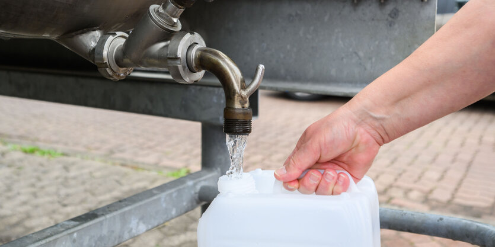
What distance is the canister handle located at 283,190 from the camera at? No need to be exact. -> The depth is 98 centimeters.
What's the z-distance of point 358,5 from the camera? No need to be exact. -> I'd estimate 106 centimeters.
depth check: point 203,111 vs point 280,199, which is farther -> Point 203,111 is deeper.
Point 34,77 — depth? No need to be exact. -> Close to 136 centimeters.
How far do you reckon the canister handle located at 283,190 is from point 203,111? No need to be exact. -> About 29 centimeters, straight-line.
